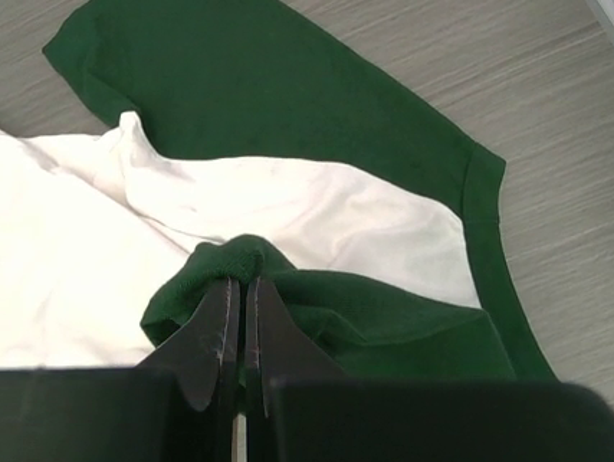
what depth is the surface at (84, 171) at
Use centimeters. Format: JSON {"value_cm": 47.6}
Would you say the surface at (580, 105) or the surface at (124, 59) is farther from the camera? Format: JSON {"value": "surface at (124, 59)"}
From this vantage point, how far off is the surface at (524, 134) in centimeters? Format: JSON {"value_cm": 44.1}
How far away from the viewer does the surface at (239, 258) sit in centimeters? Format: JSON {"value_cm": 14.4}
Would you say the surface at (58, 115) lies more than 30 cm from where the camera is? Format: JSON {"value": true}
